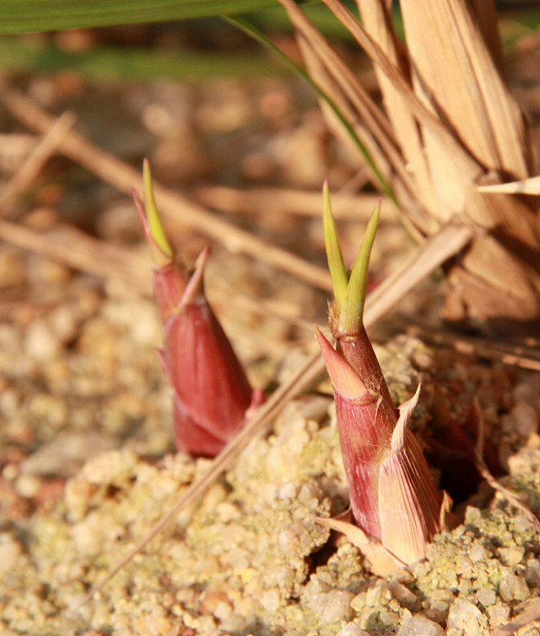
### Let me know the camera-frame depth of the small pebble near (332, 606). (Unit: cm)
It's roughly 16.6cm from the lens.

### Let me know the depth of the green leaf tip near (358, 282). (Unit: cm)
It's roughly 14.8cm from the lens.

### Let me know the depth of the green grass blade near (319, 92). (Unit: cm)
It's roughly 19.8cm from the lens.

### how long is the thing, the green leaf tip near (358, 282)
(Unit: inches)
My estimate is 0.8in.

